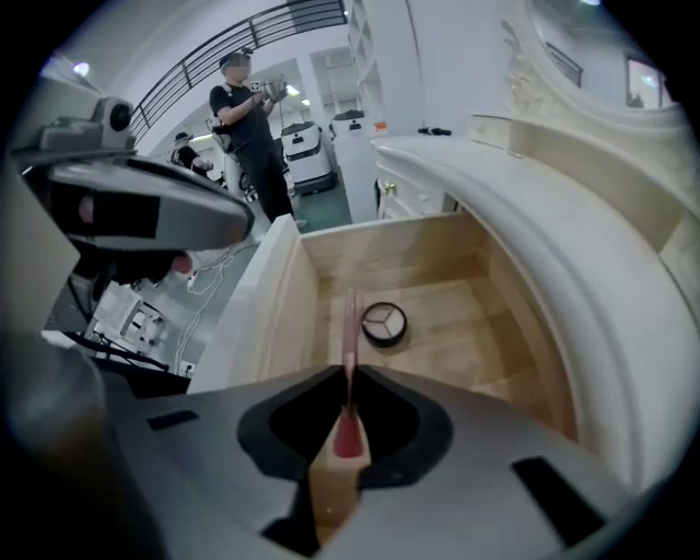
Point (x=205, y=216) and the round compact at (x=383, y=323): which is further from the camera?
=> The round compact at (x=383, y=323) is the farther one.
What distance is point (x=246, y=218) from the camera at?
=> Point (x=246, y=218) sits about 3.1 in away.
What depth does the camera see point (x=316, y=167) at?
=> Maybe 82.0 in.
